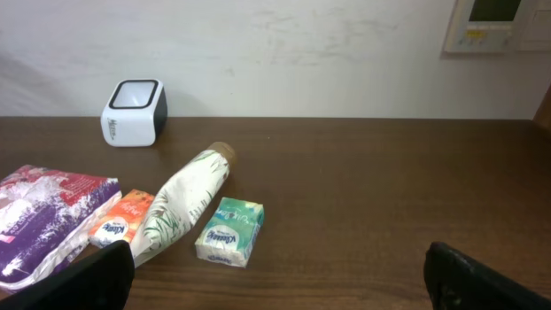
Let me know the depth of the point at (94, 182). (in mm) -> 325 millimeters
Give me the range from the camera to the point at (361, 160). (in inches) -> 18.7 inches
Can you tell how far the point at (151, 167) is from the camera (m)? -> 0.454 meters
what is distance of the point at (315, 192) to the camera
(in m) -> 0.401 meters
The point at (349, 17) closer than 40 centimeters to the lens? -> nope
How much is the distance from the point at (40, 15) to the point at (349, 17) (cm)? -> 58.0 centimeters
